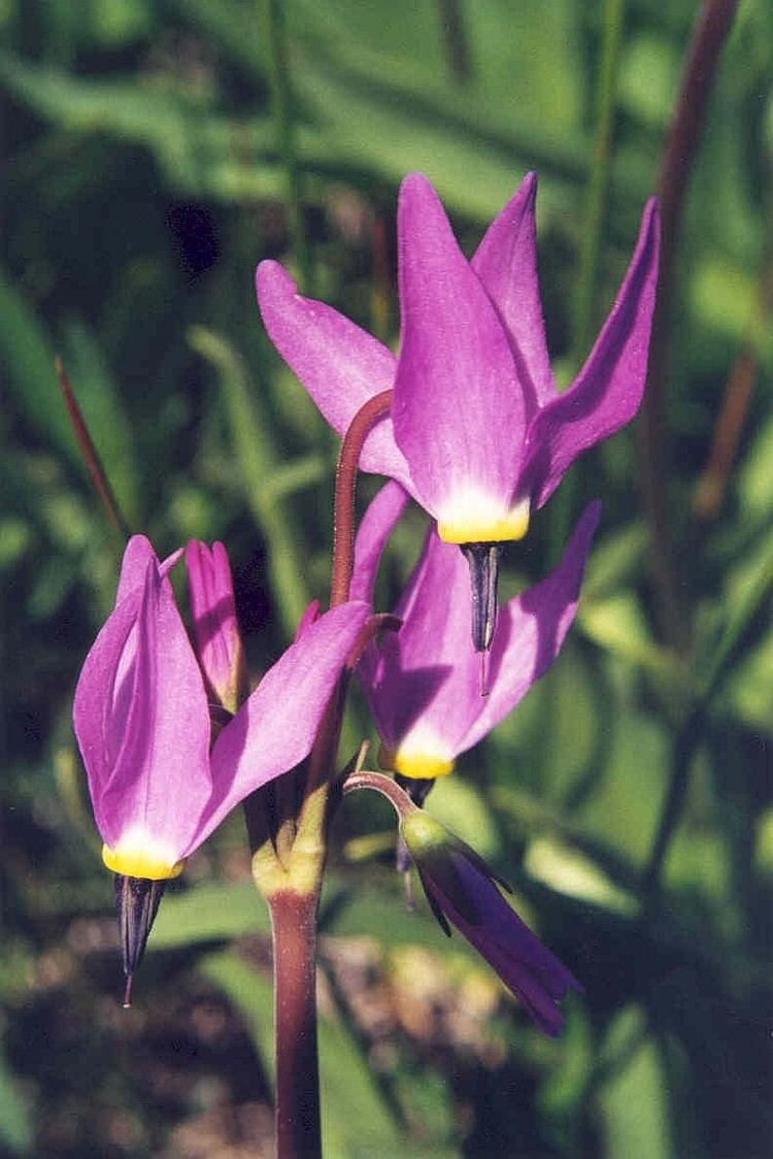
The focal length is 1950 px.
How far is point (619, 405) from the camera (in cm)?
9.9
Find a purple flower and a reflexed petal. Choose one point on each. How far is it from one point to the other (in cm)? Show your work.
Purple flower: at (468, 368), depth ~ 9.6 cm
Reflexed petal: at (450, 375), depth ~ 9.6 cm
Difference in the image plane ~ 0.1 cm
Depth difference = 9.6 - 9.6 = 0.0 cm
Distance = sqrt(difference in the image plane**2 + depth difference**2) = sqrt(0.1**2 + 0.0**2) = 0.1 cm
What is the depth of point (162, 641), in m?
0.098
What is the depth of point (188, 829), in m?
0.098
